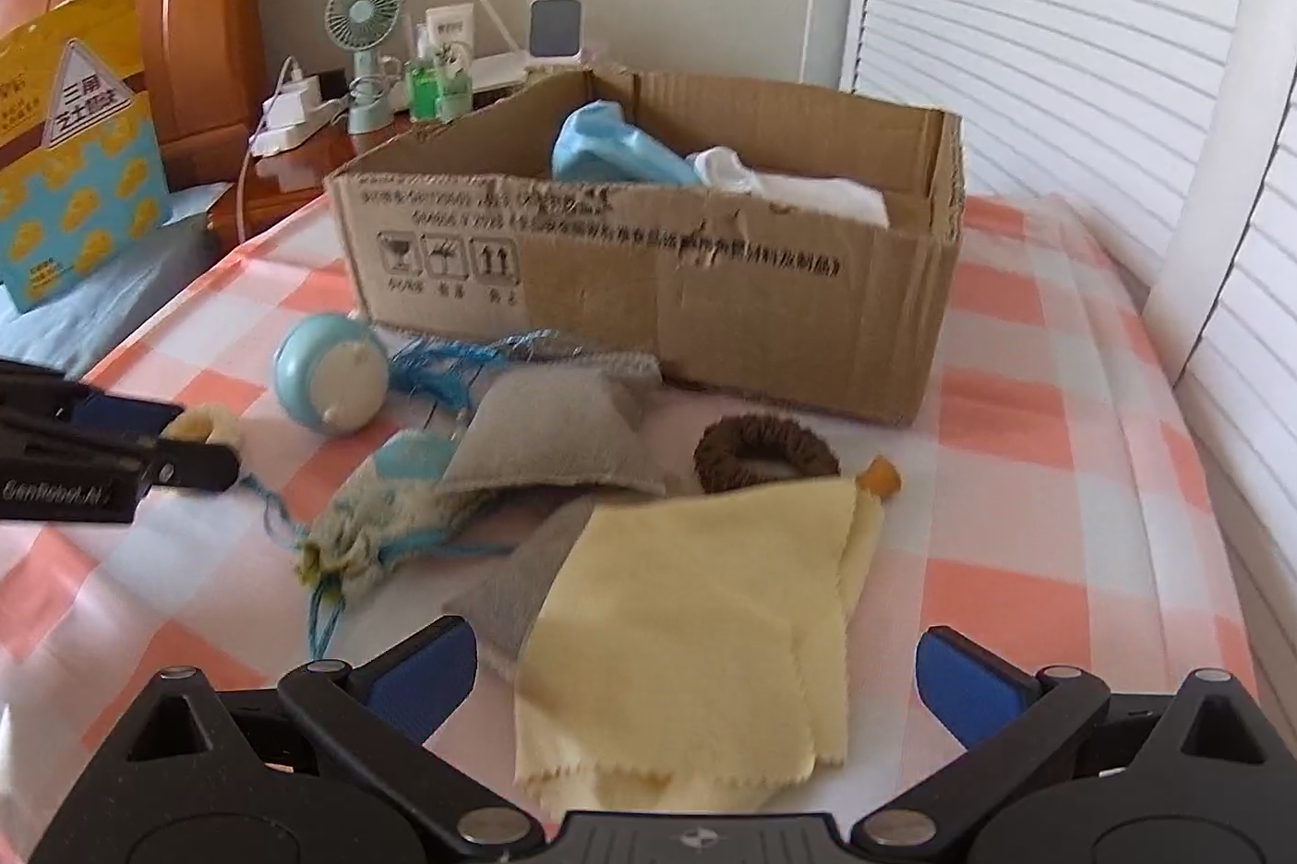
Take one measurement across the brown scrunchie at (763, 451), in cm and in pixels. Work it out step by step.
Physical span: about 4.5 cm
Opposite edges: (693, 458), (823, 439)
Apparent span = sqrt((823 - 693)^2 + (458 - 439)^2) = 131 px
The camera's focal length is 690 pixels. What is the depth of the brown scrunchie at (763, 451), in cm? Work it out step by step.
Depth = focal length * physical span / apparent span = 690 * 4.5 / 131 = 23.7 cm
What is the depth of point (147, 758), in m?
0.058
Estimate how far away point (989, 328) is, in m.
0.311
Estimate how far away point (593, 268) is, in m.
0.239
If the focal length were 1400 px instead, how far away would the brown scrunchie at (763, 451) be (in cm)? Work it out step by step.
Depth = focal length * physical span / apparent span = 1400 * 4.5 / 131 = 48.1 cm
